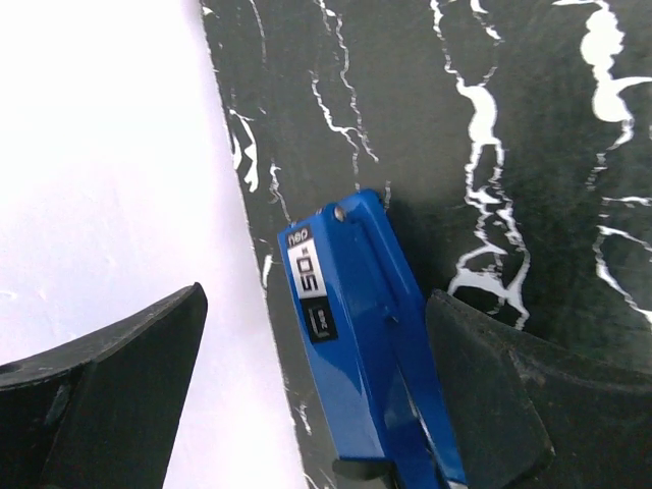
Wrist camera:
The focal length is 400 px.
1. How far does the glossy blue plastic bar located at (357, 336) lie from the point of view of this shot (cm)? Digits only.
13.4
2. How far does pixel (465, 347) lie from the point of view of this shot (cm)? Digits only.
10.9
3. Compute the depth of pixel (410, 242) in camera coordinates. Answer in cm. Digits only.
15.1
